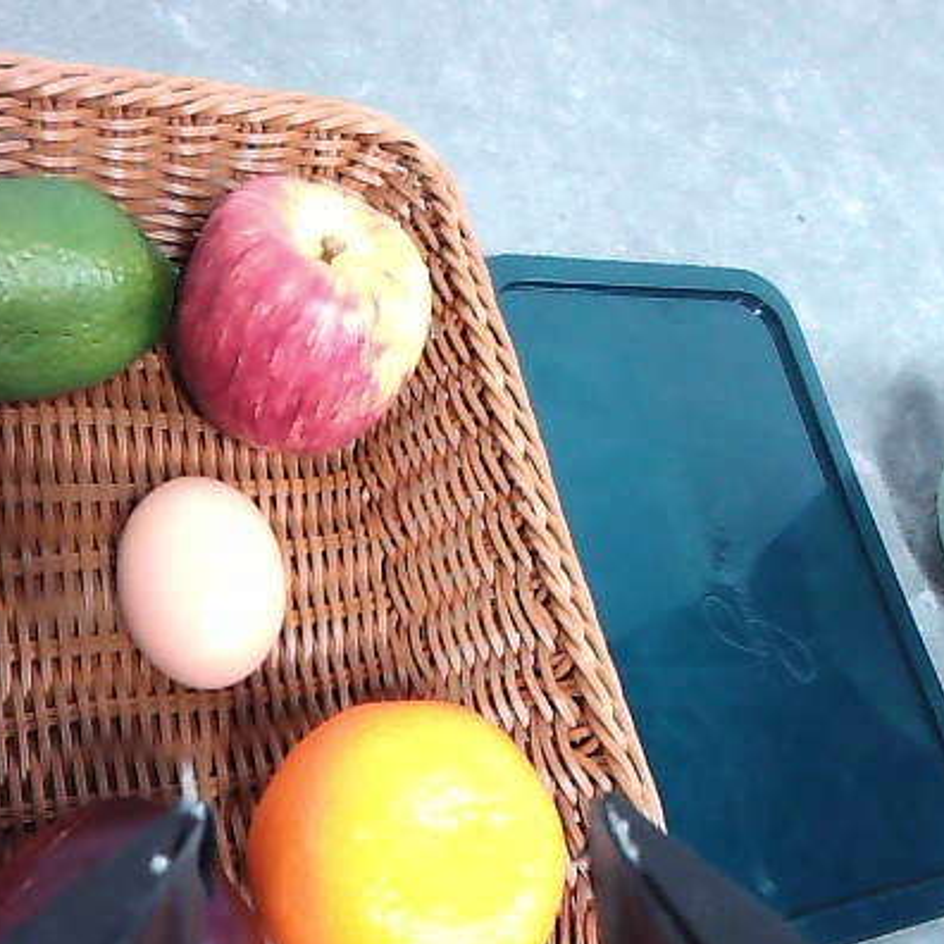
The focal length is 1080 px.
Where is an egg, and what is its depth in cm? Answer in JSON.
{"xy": [199, 554], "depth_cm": 27.9}
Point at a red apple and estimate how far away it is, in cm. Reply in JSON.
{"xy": [303, 287], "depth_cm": 28.5}
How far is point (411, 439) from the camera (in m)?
0.342
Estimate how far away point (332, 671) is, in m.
0.325
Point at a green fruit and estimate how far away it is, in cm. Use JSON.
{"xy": [3, 287], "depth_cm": 27.1}
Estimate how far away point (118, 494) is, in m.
0.316
